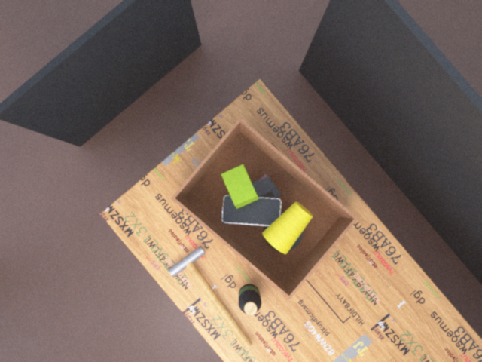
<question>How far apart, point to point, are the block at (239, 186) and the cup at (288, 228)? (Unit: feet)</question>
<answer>0.5 ft</answer>
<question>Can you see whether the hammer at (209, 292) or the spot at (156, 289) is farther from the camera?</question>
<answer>The spot at (156, 289)</answer>
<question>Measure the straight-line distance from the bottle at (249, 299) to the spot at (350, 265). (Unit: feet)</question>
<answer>1.1 ft</answer>
